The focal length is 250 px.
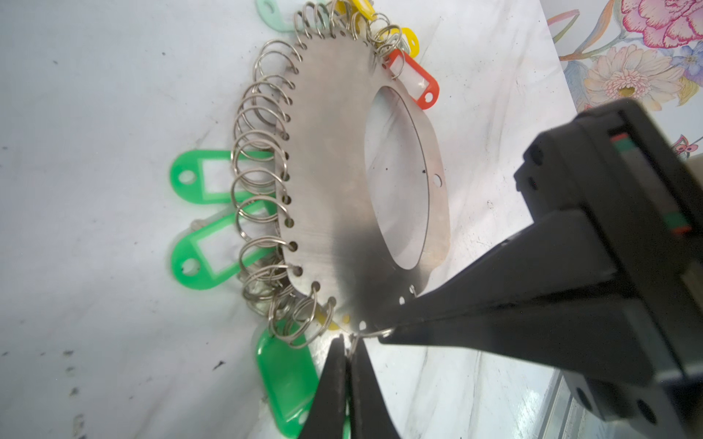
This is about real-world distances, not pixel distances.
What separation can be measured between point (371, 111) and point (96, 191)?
0.145 m

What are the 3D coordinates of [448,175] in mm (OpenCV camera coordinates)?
(85, -30, 207)

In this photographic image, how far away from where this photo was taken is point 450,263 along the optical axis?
18.8 centimetres

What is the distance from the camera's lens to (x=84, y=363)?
7.8cm

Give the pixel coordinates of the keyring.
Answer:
(330,190)

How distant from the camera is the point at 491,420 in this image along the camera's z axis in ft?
0.602

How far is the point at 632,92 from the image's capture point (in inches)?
18.91

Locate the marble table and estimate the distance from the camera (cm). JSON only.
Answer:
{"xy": [95, 113], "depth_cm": 9.0}

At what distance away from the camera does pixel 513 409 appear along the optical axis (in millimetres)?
201

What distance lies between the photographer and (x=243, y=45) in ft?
0.413

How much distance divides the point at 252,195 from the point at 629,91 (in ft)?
2.413

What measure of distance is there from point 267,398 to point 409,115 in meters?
0.184

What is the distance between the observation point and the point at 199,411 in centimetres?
9.2

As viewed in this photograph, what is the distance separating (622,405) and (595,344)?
55mm

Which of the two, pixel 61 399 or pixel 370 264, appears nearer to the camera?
pixel 61 399

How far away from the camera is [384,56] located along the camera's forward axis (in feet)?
0.592

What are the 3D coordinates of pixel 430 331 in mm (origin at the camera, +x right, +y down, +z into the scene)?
(30, 41, 91)
